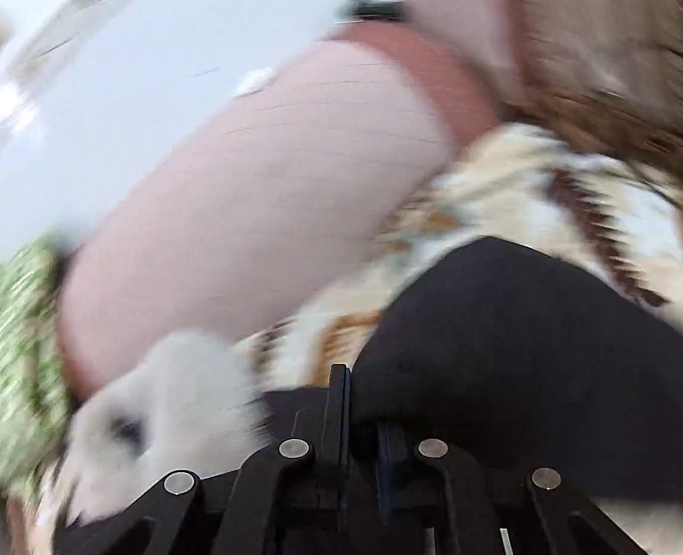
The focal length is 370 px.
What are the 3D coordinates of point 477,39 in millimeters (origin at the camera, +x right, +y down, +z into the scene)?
(191, -341, 423)

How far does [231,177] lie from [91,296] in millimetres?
296

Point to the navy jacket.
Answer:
[539,356]

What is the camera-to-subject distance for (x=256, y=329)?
494 mm

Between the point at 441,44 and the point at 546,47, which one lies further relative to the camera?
the point at 441,44

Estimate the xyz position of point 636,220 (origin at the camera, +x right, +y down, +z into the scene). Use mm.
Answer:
(299, -59, 285)

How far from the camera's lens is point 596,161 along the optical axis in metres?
0.34

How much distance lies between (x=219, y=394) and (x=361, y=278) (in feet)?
0.72

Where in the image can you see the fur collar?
(160, 404)

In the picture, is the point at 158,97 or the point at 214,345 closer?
the point at 214,345

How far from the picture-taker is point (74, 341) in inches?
19.08

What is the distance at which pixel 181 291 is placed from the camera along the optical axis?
460 mm

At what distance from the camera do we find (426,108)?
0.43 meters

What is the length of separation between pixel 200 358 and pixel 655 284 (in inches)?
18.06

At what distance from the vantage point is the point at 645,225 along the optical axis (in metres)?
0.28

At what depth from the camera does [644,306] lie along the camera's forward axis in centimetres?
24.3

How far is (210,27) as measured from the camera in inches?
20.40

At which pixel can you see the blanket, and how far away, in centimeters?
(629,224), 28.8 centimeters

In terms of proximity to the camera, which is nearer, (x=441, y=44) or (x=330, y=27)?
(x=441, y=44)

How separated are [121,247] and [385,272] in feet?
1.25
